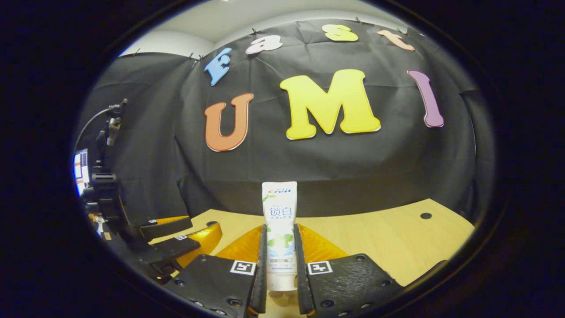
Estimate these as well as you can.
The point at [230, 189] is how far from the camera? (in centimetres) The depth of the point at [230, 189] is 60.3 cm.
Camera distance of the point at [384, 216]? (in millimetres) The point at [384, 216] is at a depth of 404 mm.
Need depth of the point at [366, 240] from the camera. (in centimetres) The z-distance from the camera to the point at [366, 240] is 30.8 cm.
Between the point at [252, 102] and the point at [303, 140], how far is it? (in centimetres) The 3D distance between the point at [303, 140] and the point at [252, 102] comes to 30.4 cm.
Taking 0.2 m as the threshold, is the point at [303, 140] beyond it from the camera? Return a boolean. true
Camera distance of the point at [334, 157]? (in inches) The range from the camera to the point at [334, 157] is 18.3 in.
